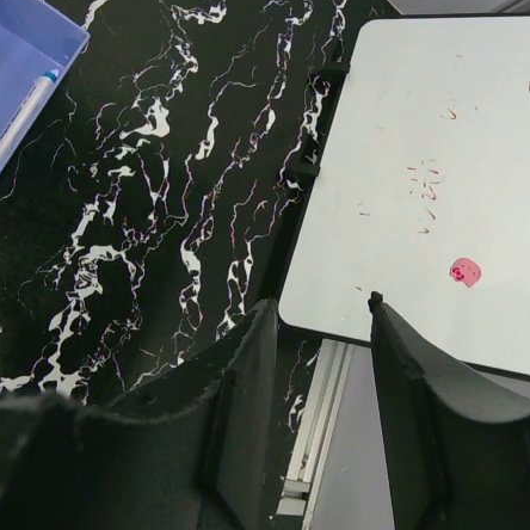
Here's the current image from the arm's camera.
In the left-right direction, how far is the whiteboard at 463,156 from the fingers? (Unit: cm) Tell me briefly.
Answer:
Roughly 14.8 cm right for the whiteboard.
Please say distance from gripper finger tip until the blue-ended pen at 5,145. (Unit: cm) Answer in a sentence.
Answer:
It measures 34.7 cm.
If the end effector travels 50 cm straight along where it's pointed, does it stop short of the whiteboard?
Answer:
No.
